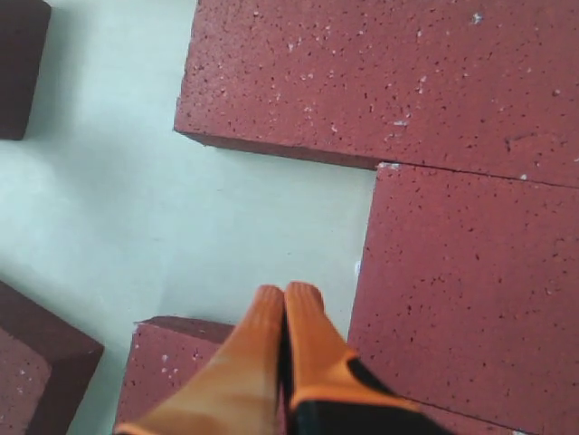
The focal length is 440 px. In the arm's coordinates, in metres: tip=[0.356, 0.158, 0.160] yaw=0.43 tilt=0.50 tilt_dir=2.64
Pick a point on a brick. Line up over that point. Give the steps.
Brick: pixel (465, 323)
Spot straight below the gripper: (354, 266)
Gap right in the image ≈ 0.055 m
Gap up in the image ≈ -0.025 m
Image right, in the arm's axes = (cos(yaw), sin(yaw)) = (cos(0.43), sin(0.43)) = (0.909, 0.417)
Image up, in the arm's axes = (-sin(yaw), cos(yaw)) = (-0.417, 0.909)
Move = gap right × image right + gap up × image up = 0.055 × (0.909, 0.417) + (-0.025) × (-0.417, 0.909) = (0.060, 0.000) m
New position = tip + move = (0.356, 0.158) + (0.060, 0.000) = (0.416, 0.158) m
Length of the move = √(0.060² + 0.000²) = 0.060 m
Lined up before moving (within 0.02 m)? 0.060 ≥ 0.02, so no
